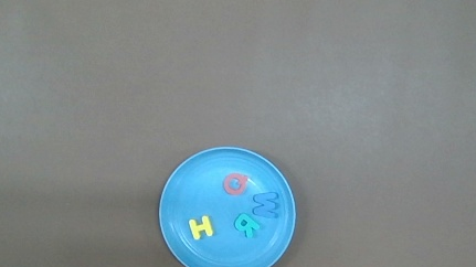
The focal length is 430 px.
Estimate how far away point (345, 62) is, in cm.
61.4
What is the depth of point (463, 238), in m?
0.642
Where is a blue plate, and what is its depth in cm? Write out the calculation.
Location: (228, 204)
Edges: (159, 214), (295, 214)
Apparent size = 295 − 159 = 136 px
Actual size ≈ 19.8 cm
Distance from the camera = focal length × actual size / apparent size = 430 × 19.8 / 136 = 62.6 cm
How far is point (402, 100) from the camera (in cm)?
61.9
